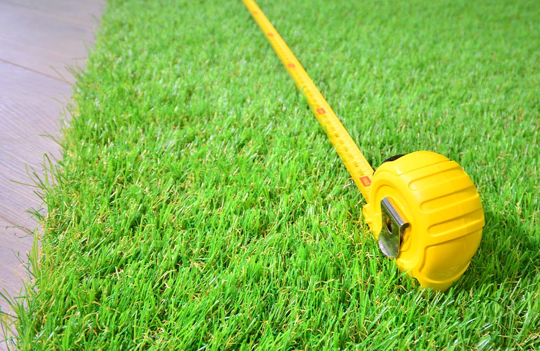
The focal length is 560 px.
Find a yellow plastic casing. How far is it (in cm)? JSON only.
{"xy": [429, 216], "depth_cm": 26.9}
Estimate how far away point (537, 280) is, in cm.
30.7
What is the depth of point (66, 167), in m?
0.37
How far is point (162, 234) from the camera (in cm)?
32.7
